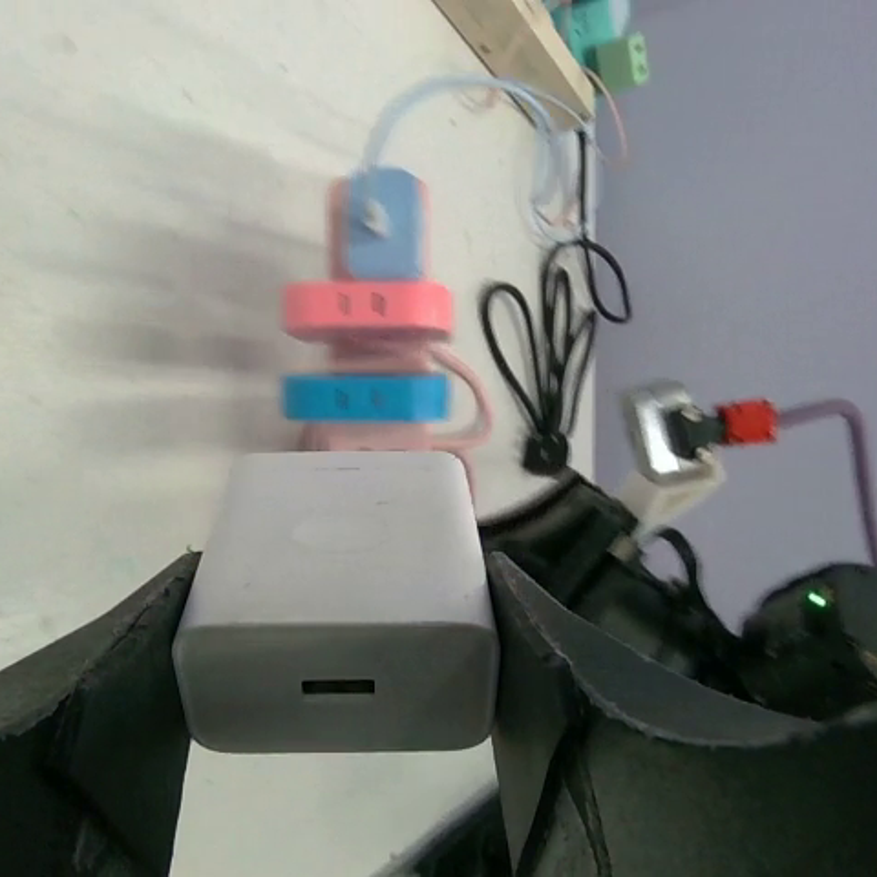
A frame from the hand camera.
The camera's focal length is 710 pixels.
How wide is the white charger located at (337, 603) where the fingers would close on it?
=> About 4.9 cm
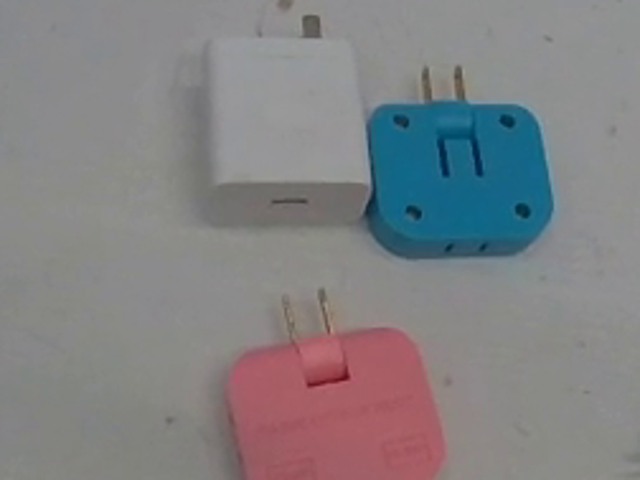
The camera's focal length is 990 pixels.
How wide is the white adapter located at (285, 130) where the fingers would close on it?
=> About 5.2 cm
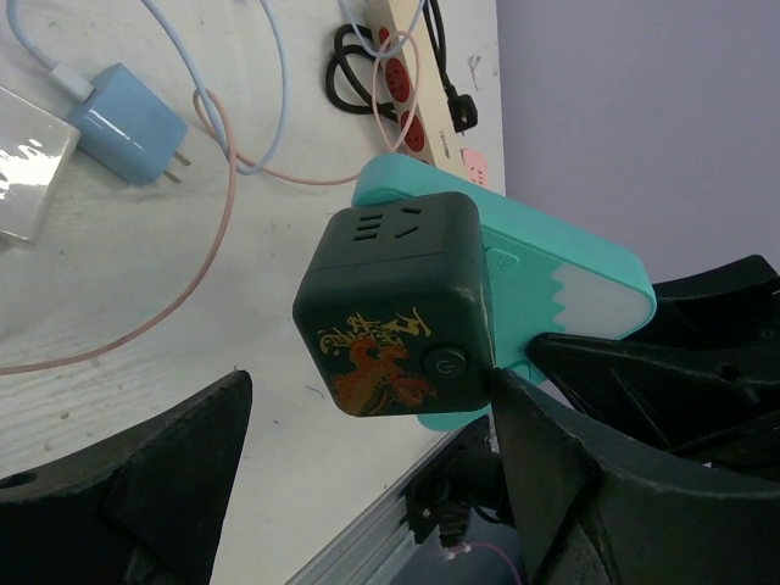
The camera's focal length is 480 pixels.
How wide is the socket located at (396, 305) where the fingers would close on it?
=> About 5.5 cm
